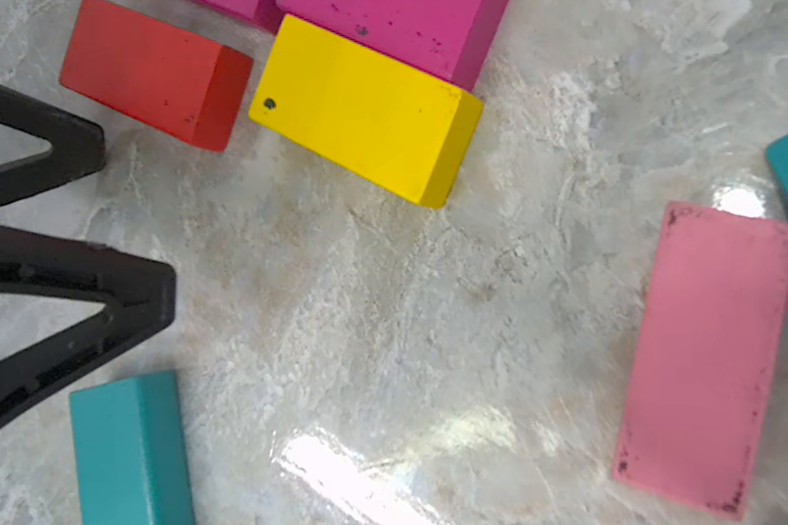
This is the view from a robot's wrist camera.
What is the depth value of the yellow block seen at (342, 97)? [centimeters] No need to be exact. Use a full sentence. Measured from the camera, the yellow block seen at (342, 97) is 18 cm away.
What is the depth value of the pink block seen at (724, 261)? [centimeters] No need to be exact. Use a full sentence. Measured from the camera, the pink block seen at (724, 261) is 15 cm away.
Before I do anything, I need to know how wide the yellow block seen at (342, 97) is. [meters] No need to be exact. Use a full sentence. Side to side, the width of the yellow block seen at (342, 97) is about 0.03 m.
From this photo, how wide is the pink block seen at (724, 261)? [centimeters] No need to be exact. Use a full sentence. Side to side, the width of the pink block seen at (724, 261) is about 3 cm.
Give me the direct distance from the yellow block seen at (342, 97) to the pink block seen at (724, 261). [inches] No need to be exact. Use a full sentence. The pink block seen at (724, 261) lies at a distance from the yellow block seen at (342, 97) of about 4 in.
